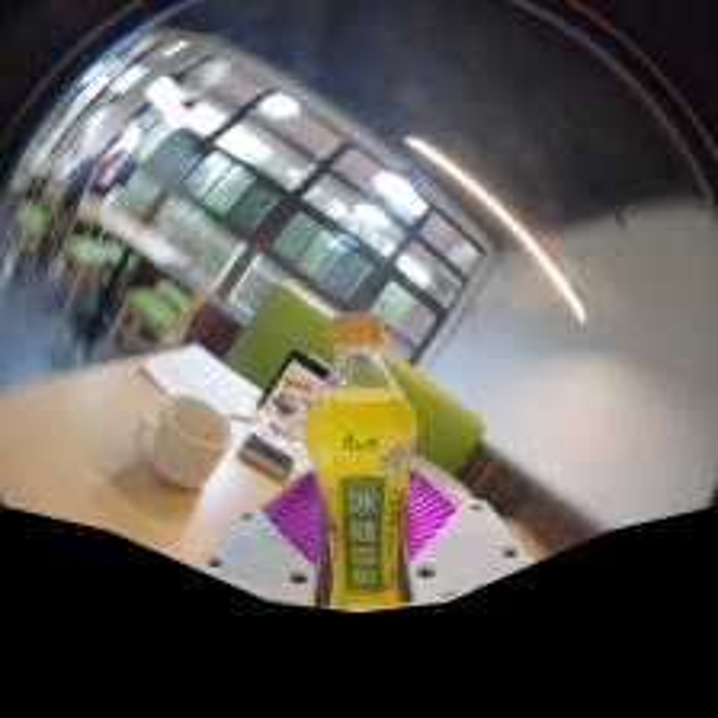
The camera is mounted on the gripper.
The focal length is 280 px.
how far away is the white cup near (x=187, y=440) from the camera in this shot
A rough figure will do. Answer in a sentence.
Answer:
As far as I can tell, the white cup near (x=187, y=440) is 20 cm from the camera.
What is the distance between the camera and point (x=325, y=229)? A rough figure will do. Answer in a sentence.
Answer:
Point (x=325, y=229) appears at a camera distance of 282 cm.
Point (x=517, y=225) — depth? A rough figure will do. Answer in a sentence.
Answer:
Measured from the camera, point (x=517, y=225) is 100 cm away.
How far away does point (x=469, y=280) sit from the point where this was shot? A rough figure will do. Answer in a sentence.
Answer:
The distance from the camera to point (x=469, y=280) comes out to 321 cm.
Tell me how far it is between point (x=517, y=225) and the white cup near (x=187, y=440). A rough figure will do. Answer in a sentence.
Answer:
The distance separating point (x=517, y=225) and the white cup near (x=187, y=440) is roughly 134 cm.
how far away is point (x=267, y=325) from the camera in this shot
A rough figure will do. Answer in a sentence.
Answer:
Point (x=267, y=325) is at a depth of 107 cm.
